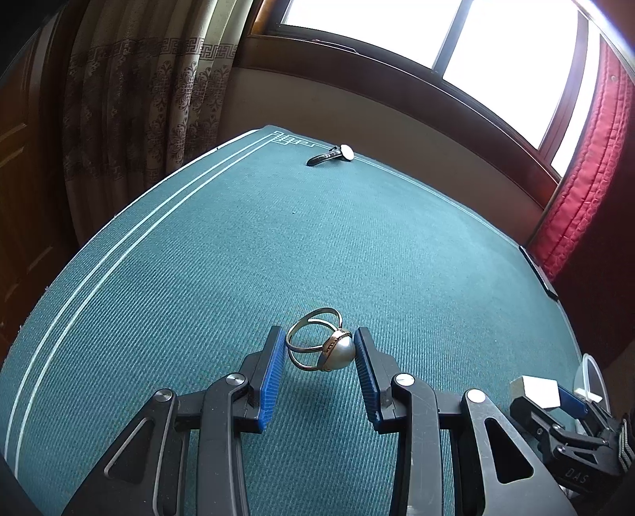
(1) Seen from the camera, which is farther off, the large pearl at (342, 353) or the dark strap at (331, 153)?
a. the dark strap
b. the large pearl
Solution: a
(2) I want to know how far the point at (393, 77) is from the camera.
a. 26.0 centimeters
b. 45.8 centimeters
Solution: b
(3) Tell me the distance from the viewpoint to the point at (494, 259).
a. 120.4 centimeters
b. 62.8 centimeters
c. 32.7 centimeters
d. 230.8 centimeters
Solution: c
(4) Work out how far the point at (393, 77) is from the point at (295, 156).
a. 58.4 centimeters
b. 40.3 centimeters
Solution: b
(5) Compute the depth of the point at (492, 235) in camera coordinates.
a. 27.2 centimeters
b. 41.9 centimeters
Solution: b
